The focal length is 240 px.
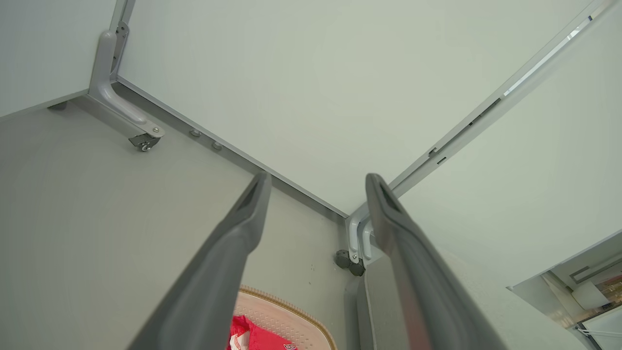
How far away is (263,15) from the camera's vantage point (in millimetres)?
650

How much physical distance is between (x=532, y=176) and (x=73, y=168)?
4.872 feet

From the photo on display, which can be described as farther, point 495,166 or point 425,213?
point 425,213

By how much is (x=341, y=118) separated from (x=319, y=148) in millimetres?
136

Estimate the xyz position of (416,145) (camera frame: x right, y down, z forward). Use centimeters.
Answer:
(37.3, -14.4, 85.2)

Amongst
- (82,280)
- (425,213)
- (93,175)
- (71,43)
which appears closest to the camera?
(82,280)

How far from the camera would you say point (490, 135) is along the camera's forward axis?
31.80 inches

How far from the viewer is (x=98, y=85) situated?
2.065 feet

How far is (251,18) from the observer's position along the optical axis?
654mm

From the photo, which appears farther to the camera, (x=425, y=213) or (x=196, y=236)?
(x=425, y=213)

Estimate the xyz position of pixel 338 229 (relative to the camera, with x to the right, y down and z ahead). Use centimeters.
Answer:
(12.1, 20.6, 110.6)

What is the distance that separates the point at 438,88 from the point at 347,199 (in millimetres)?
517

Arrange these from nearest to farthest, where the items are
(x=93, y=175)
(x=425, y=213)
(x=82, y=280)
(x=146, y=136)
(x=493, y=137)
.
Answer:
(x=82, y=280), (x=93, y=175), (x=146, y=136), (x=493, y=137), (x=425, y=213)

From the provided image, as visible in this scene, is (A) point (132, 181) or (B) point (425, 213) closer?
(A) point (132, 181)

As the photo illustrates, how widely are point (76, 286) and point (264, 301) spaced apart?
36.6 centimetres

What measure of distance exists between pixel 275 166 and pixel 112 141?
20.46 inches

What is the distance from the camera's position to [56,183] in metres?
0.52

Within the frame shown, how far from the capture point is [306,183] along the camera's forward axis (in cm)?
96.5

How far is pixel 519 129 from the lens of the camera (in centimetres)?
78.5

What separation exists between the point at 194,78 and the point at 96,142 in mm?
341

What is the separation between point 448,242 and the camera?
1.11 metres

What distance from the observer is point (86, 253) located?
473 mm

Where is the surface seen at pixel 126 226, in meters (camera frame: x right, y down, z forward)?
(-0.454, 0.102, 0.560)
